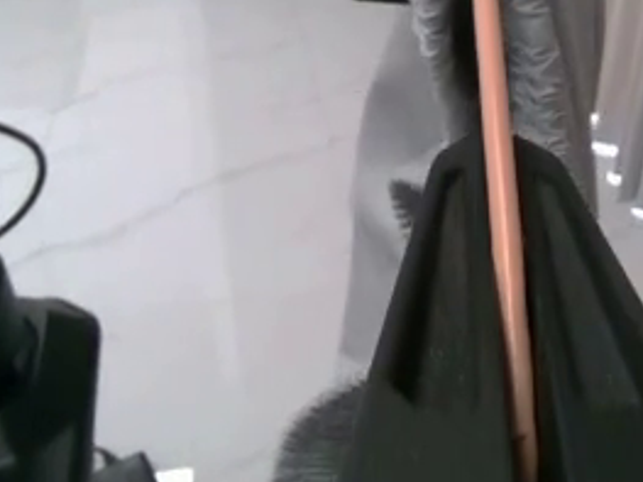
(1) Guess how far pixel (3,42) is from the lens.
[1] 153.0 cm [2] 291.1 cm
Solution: [2] 291.1 cm
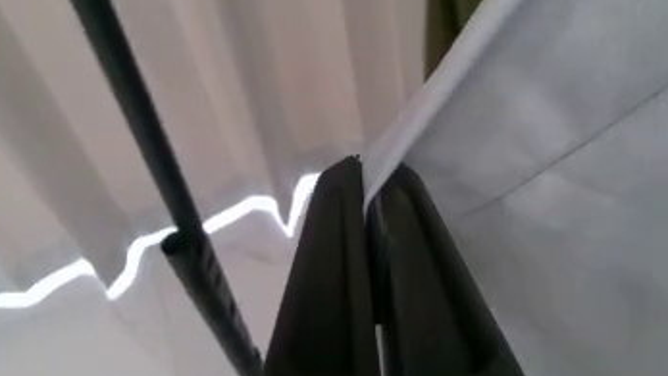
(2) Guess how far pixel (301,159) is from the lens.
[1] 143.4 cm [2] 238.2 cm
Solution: [1] 143.4 cm
